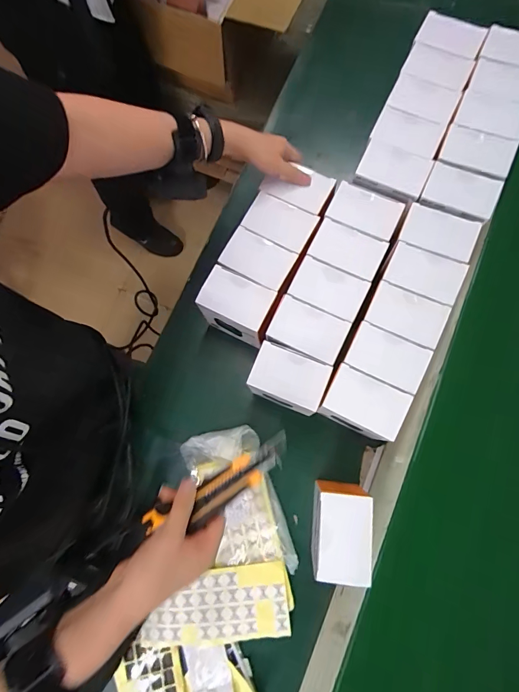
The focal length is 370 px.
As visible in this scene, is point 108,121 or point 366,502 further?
point 366,502

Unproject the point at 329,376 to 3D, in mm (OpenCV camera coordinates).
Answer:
(91, 40, 484)

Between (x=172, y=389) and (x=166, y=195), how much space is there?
97.7 centimetres

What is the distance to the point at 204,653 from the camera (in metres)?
0.509

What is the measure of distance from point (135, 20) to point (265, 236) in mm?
960

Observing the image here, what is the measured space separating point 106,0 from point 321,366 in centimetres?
91.7

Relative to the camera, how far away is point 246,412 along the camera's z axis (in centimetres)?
59.9

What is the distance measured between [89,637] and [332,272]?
1.509 feet

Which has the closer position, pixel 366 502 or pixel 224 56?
pixel 366 502

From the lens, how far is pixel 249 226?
538mm

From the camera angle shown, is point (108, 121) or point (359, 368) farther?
point (359, 368)

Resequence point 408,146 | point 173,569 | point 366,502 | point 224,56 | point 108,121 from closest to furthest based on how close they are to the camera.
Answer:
point 173,569 → point 108,121 → point 366,502 → point 408,146 → point 224,56

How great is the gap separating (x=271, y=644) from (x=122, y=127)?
0.688m

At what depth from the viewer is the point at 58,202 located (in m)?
1.365

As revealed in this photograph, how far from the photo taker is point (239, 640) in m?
0.513

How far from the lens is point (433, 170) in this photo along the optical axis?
0.544 meters

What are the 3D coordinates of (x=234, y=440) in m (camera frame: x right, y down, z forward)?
(-0.037, 0.138, 0.546)

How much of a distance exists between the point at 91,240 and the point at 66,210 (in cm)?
12.7

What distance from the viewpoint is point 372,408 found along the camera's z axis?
1.534ft

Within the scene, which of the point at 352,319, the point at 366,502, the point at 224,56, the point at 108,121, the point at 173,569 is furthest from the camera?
the point at 224,56

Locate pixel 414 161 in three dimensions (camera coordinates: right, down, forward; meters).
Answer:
(0.230, -0.273, 0.553)

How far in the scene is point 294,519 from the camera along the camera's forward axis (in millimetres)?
553

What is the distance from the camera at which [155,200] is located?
4.476 feet
